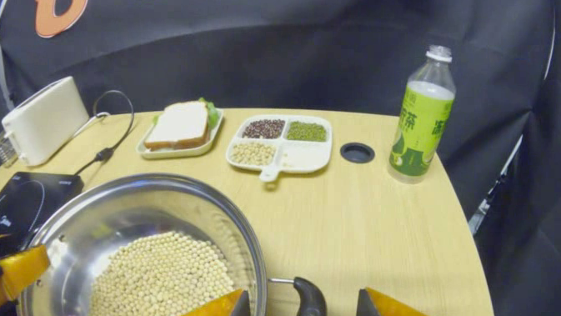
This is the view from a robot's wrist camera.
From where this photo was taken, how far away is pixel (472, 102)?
57.1 cm.
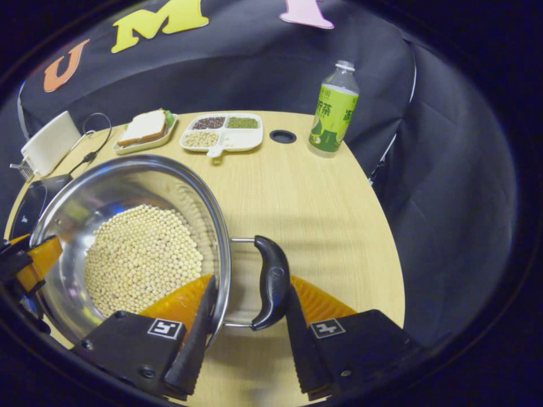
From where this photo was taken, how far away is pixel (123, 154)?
29.2 cm.
